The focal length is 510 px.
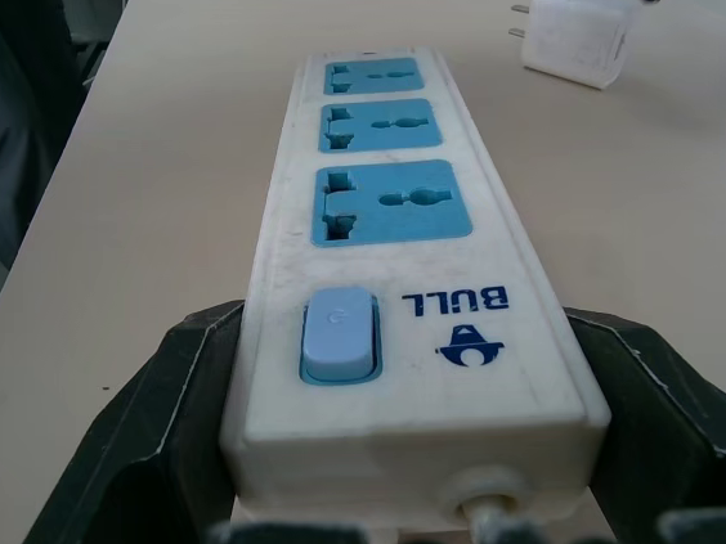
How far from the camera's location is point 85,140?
0.716ft

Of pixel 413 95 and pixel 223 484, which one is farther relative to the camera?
pixel 413 95

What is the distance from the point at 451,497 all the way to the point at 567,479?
17 mm

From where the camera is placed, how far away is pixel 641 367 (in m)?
0.067

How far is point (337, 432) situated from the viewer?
67mm

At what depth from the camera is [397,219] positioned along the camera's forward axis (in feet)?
0.341

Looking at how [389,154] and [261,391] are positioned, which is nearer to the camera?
[261,391]

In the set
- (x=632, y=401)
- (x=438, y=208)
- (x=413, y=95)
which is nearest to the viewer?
(x=632, y=401)

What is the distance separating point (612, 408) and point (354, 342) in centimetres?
3.8

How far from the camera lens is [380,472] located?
0.071 meters

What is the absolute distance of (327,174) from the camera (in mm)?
121

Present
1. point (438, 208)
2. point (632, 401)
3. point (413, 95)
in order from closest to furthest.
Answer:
point (632, 401) → point (438, 208) → point (413, 95)

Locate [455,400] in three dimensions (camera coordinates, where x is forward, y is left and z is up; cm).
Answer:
(7.0, -1.3, -1.8)

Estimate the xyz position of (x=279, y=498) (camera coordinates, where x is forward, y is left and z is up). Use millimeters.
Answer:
(72, 12, -32)

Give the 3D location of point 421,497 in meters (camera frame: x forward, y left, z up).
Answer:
(0.075, -0.009, -0.033)

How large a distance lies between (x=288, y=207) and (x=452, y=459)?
0.208ft

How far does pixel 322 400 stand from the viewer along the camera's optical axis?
0.232 ft

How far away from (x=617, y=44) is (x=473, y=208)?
17.0 centimetres

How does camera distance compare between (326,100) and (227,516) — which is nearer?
(227,516)

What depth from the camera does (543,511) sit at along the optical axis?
77 millimetres

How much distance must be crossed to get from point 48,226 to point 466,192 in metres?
0.149

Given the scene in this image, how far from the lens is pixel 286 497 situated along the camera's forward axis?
7.2 cm
